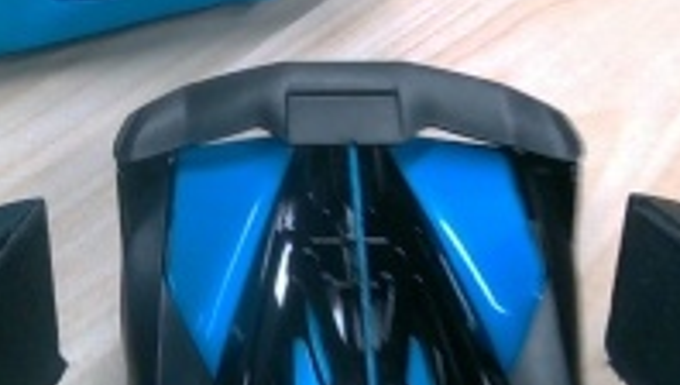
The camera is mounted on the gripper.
[request] How big is the depth gap between the spot at (544,15) and the spot at (156,128)?
[reply] 0.080m.
[request] Give me the range from the camera to the spot at (461,293).
[reply] 0.086m.
[request] Tell me the distance from the viewpoint to the spot at (434,53).
[reply] 0.162m.
[request] What is the distance between the camera and the spot at (200,56)?
[reply] 0.154m.
[request] Has the spot at (564,25) got more than 0.07m of space between it and the camera?
[reply] Yes.
